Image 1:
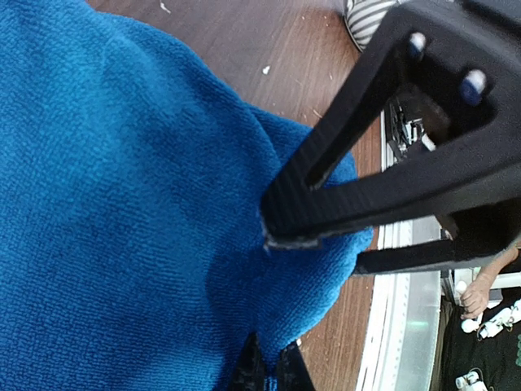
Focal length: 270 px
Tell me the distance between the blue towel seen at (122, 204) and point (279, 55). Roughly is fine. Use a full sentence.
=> The estimated distance from point (279, 55) to the blue towel seen at (122, 204) is 139 mm.
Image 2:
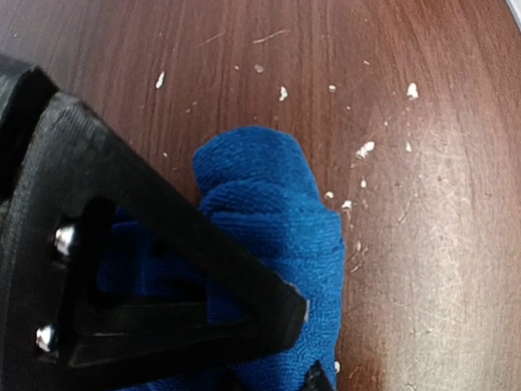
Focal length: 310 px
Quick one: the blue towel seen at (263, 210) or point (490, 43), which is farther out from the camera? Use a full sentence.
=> Between point (490, 43) and the blue towel seen at (263, 210), the one lying at greater depth is point (490, 43).
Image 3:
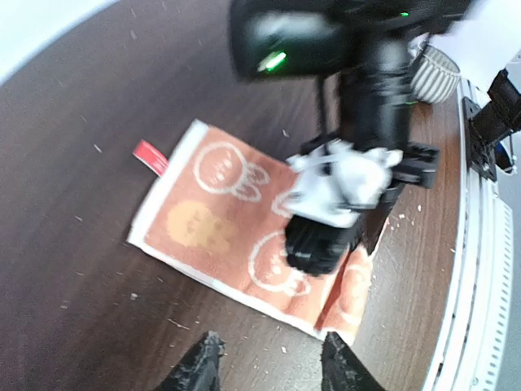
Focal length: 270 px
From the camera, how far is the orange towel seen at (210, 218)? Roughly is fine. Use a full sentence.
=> From the viewpoint of this photo, the orange towel seen at (210, 218) is 229 mm away.
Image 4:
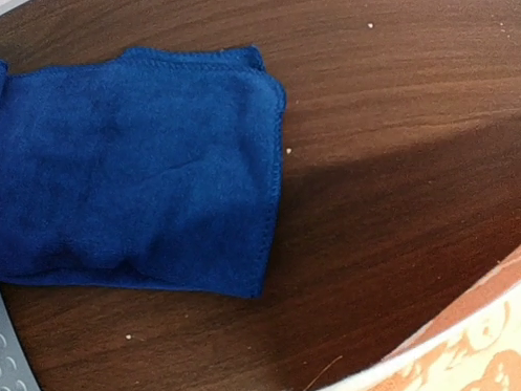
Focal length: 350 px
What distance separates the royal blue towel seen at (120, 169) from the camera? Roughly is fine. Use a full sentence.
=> The picture puts the royal blue towel seen at (120, 169) at a depth of 189 mm.
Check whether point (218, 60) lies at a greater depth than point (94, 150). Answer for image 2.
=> yes
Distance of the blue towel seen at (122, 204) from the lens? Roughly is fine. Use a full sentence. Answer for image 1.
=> From where the picture was taken, the blue towel seen at (122, 204) is about 70 mm away.
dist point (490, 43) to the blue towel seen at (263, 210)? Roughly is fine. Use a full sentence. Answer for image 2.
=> The distance separating point (490, 43) and the blue towel seen at (263, 210) is roughly 130 mm.
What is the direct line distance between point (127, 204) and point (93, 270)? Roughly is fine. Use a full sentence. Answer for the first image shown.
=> A straight line from point (127, 204) to point (93, 270) would be 21 mm long.
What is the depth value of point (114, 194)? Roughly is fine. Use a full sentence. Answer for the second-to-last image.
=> The range from the camera to point (114, 194) is 234 mm.
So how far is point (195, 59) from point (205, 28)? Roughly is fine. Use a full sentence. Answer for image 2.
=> Taking depth into account, point (195, 59) and point (205, 28) are 20 mm apart.
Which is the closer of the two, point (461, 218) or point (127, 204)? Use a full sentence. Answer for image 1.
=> Looking at point (461, 218) and point (127, 204), the camera sits closer to point (127, 204).
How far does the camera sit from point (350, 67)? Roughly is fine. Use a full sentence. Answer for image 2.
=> Along the camera's viewing axis, point (350, 67) is 120 mm out.
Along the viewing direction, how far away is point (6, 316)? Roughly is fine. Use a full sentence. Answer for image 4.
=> By my estimate, point (6, 316) is 173 mm from the camera.
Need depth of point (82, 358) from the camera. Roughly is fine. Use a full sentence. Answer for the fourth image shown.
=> Point (82, 358) has a depth from the camera of 177 mm.
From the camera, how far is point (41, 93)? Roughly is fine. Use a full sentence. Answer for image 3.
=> Point (41, 93) is at a depth of 269 mm.
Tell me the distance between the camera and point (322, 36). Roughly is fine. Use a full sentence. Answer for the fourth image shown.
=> The distance from the camera to point (322, 36) comes out to 230 mm.
